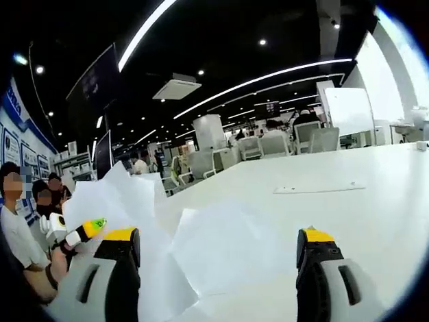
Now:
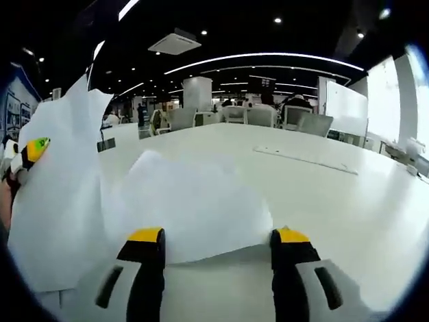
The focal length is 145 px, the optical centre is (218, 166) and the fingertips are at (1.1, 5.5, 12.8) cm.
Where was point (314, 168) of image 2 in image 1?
[327, 196]
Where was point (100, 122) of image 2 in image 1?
[152, 203]
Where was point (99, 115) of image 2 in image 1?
[150, 199]
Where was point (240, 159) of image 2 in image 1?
[264, 205]
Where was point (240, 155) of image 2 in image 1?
[263, 201]
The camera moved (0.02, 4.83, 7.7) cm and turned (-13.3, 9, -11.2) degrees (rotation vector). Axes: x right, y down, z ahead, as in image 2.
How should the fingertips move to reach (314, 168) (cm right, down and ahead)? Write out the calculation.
In image 1: (327, 196)
Lens distortion: too large to triangulate
Depth by eye ≈ 26.4 cm
Right of the camera ≈ 20.8 cm
Down from the camera ≈ 0.5 cm
From the fingertips = (right, down, depth) − fingertips = (20.8, 0.5, 26.4) − (1.1, 5.5, 12.8) = (19.7, -5.0, 13.6) cm
Would the fingertips close on that exact spot? no
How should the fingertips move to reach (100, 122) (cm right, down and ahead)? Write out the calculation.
In image 1: (152, 203)
Lens distortion: too large to triangulate
Depth by eye ≈ 13.9 cm
Right of the camera ≈ -15.8 cm
Down from the camera ≈ -5.9 cm
From the fingertips = (right, down, depth) − fingertips = (-15.8, -5.9, 13.9) − (1.1, 5.5, 12.8) = (-16.9, -11.4, 1.1) cm
Would the fingertips close on that exact spot? no
